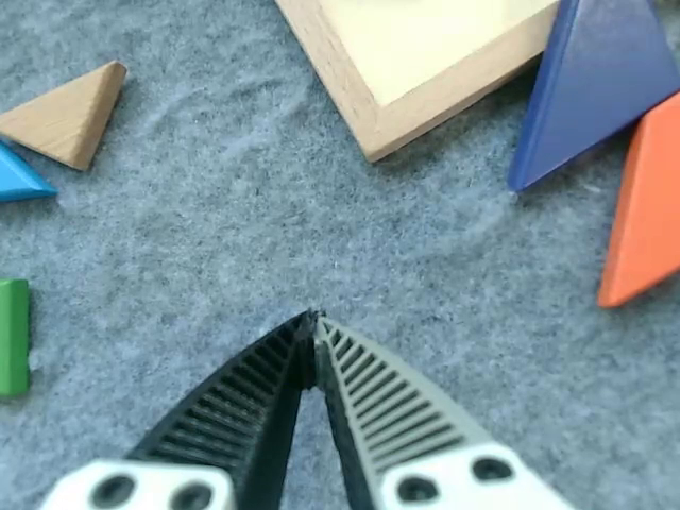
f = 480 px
Question: How far away from the viewer does the spot at pixel (30, 389) sit?
[A] 149 millimetres
[B] 74 millimetres
Answer: A

Question: How far away from the viewer does the spot at pixel (188, 145) sit?
[A] 573 millimetres
[B] 1141 millimetres
[C] 287 millimetres
[D] 144 millimetres
Answer: D

Question: How far away from the viewer does the spot at pixel (488, 227) sit?
[A] 439 millimetres
[B] 291 millimetres
[C] 128 millimetres
[D] 193 millimetres
Answer: C

Question: How far away from the viewer does the spot at pixel (630, 170) sit?
[A] 117 millimetres
[B] 188 millimetres
[C] 72 millimetres
[D] 304 millimetres
Answer: A

Question: How far away from the viewer does the spot at pixel (318, 52) sit?
[A] 131 millimetres
[B] 85 millimetres
[C] 36 millimetres
[D] 55 millimetres
Answer: A

Question: How far away from the viewer does the spot at pixel (141, 255) sit?
[A] 145 millimetres
[B] 73 millimetres
[C] 286 millimetres
Answer: A

Question: Where along the depth axis is the spot at pixel (560, 343), counting from the camera?
[A] 73 millimetres
[B] 44 millimetres
[C] 123 millimetres
[D] 204 millimetres
Answer: C

Question: Between the spot at pixel (30, 389) and the spot at pixel (318, 52), what's the distance?
[A] 253 millimetres
[B] 37 millimetres
[C] 70 millimetres
[D] 133 millimetres
Answer: D

